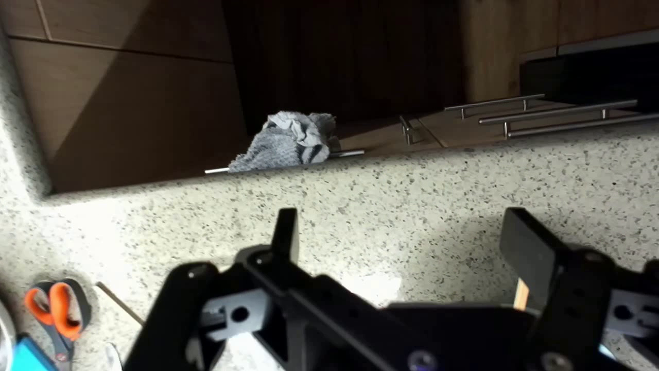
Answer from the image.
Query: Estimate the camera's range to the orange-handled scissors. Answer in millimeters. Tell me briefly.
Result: Somewhere near 439 millimetres.
